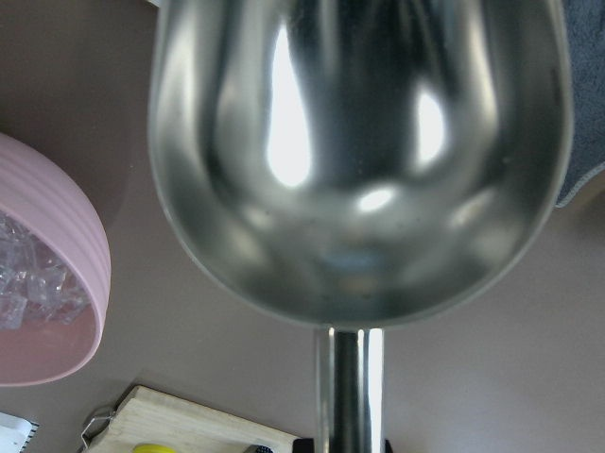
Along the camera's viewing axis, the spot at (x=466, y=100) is 15.7 cm out.
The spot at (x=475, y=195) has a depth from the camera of 15.5 cm.
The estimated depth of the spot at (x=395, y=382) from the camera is 47.5 cm.
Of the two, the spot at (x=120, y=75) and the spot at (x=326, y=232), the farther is the spot at (x=120, y=75).
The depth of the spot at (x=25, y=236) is 29.5 cm.
